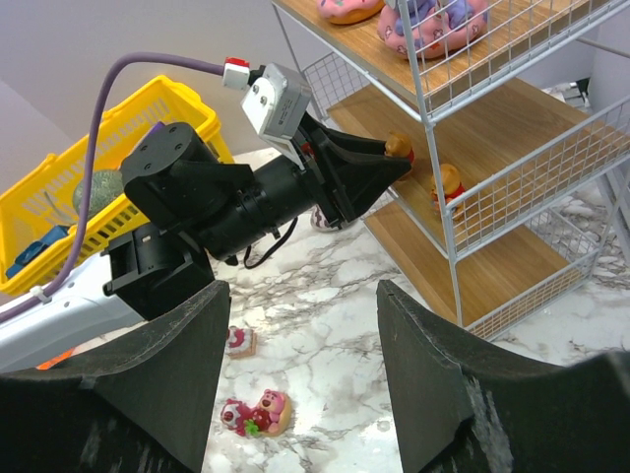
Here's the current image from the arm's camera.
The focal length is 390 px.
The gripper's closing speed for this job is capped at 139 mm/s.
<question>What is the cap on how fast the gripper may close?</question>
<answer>The gripper's closing speed is capped at 139 mm/s.</answer>
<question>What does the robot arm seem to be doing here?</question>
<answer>It seems to be picking up or placing a small toy on a shelf of the rack.</answer>
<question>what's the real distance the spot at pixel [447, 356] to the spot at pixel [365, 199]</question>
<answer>~30.5 cm</answer>
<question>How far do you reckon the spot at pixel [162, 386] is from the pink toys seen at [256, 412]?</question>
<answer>~49.7 cm</answer>
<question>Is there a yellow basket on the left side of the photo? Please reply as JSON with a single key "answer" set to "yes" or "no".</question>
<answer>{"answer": "yes"}</answer>
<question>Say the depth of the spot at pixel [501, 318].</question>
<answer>~49.2 cm</answer>
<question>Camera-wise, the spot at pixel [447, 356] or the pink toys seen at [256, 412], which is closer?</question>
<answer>the spot at pixel [447, 356]</answer>
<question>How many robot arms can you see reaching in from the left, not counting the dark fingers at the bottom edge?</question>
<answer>Just one</answer>
